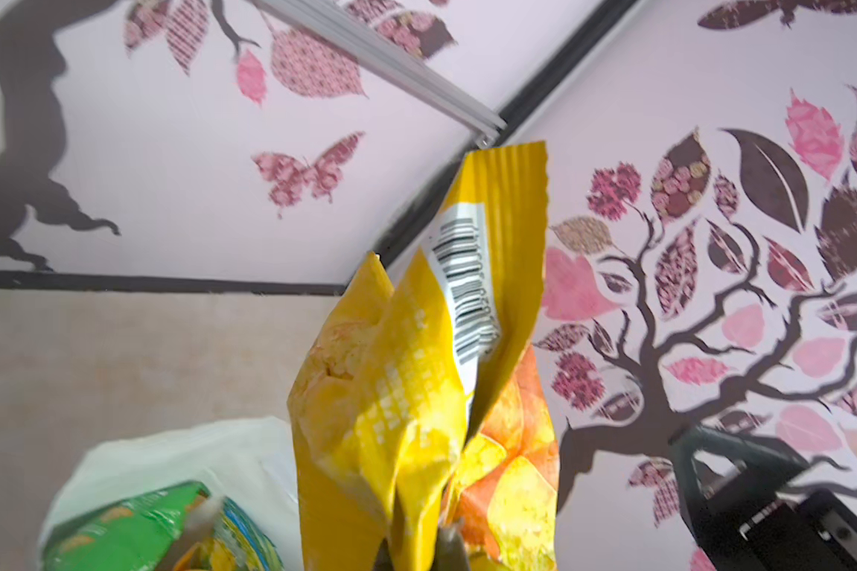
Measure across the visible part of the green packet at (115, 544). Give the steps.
Actual size ≈ 5.6 cm
Edges: (84, 523), (154, 570)
Size in the image = sqrt((154 - 84)^2 + (570 - 523)^2) = 84 px
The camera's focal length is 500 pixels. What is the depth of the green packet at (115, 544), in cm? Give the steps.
Distance = focal length * actual size / size in the image = 500 * 5.6 / 84 = 33.3 cm
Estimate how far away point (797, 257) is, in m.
0.647
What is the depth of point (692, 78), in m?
0.730
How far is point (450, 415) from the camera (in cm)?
8.6
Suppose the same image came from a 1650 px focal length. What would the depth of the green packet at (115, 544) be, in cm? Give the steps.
Distance = focal length * actual size / size in the image = 1650 * 5.6 / 84 = 110.0 cm
